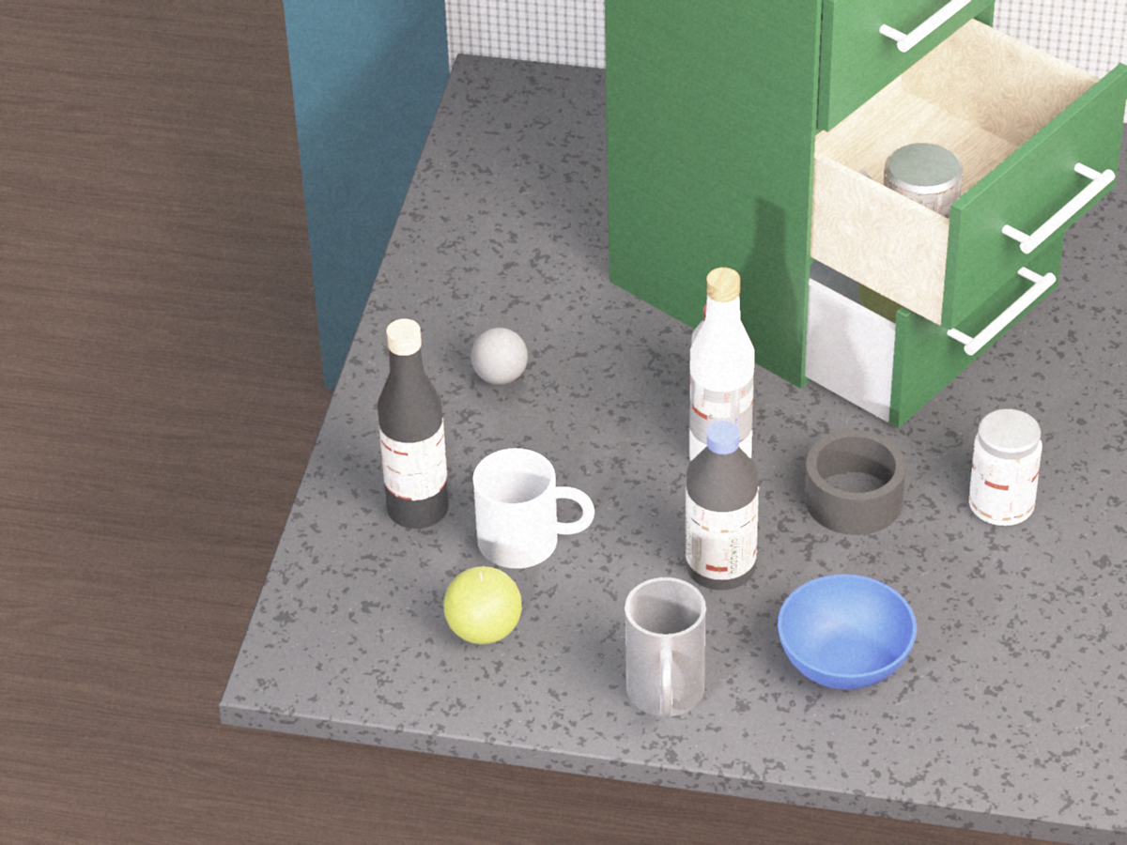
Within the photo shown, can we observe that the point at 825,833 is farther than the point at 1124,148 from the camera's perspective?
Yes

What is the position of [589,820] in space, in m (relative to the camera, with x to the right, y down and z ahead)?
(0.032, 0.485, 3.716)

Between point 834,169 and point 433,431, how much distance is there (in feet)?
1.47

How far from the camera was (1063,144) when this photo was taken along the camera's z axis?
2863 millimetres

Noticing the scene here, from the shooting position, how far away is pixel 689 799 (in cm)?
373.6

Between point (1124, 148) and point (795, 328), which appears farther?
point (1124, 148)

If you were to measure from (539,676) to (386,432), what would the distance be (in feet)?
0.89

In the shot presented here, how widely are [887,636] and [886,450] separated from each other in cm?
21.4

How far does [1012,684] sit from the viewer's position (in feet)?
9.08

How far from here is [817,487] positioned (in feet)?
9.48

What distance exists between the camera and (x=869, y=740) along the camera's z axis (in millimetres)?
2724

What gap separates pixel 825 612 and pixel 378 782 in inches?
43.23

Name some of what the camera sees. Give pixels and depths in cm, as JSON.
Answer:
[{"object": "ball", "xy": [499, 356], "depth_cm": 302.7}, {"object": "mug", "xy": [665, 646], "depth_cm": 268.3}]

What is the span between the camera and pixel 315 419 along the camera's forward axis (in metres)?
4.23

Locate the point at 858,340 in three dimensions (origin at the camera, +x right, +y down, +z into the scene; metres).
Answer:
(0.287, -0.080, 2.965)

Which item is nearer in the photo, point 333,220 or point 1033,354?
point 1033,354

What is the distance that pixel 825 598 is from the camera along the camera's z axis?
2.81m

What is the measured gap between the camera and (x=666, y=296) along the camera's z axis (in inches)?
122.86
